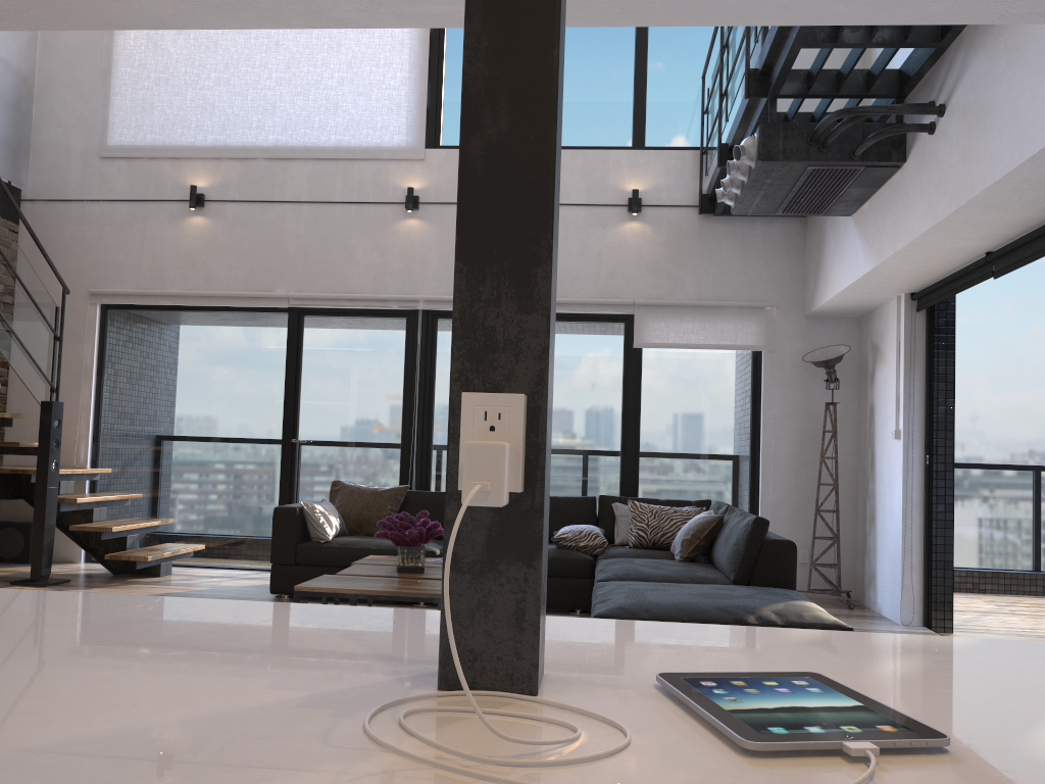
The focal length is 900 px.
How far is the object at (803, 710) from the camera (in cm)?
85.3
